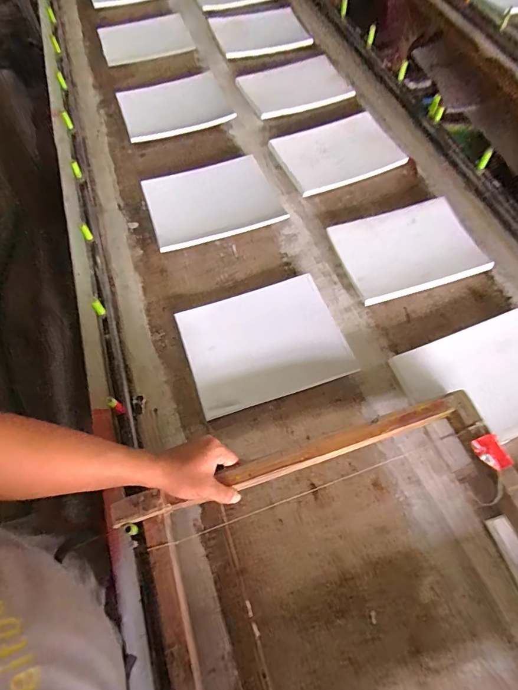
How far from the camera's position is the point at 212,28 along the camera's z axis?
1134 mm

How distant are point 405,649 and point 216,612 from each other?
246 millimetres

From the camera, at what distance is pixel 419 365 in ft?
2.200

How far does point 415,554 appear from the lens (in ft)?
1.830

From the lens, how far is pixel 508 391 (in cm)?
63.2

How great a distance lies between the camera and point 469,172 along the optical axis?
0.858 m

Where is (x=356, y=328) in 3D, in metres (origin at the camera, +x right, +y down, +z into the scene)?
(0.177, -0.030, 0.728)

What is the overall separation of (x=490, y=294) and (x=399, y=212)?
0.809 ft

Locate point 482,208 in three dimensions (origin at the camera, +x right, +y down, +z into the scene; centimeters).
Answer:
(46.8, -28.5, 83.3)

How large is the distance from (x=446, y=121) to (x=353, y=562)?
5.292ft

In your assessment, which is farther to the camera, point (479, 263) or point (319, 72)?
point (319, 72)

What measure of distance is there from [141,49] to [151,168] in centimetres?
45.0

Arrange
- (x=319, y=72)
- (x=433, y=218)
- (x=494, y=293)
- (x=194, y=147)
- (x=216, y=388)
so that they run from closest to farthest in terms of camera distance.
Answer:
(x=216, y=388), (x=494, y=293), (x=433, y=218), (x=194, y=147), (x=319, y=72)

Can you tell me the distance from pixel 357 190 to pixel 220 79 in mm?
498

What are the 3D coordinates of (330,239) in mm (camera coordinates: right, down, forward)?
(146, -216, 813)

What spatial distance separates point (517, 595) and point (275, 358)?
1.526ft

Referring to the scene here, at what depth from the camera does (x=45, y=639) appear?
0.327 m

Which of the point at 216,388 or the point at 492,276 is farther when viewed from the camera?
the point at 492,276

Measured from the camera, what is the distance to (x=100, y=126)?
3.185 ft

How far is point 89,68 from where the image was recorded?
1.049m

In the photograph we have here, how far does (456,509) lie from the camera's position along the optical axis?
57.9 cm

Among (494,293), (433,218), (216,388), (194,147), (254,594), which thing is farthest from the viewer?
(194,147)
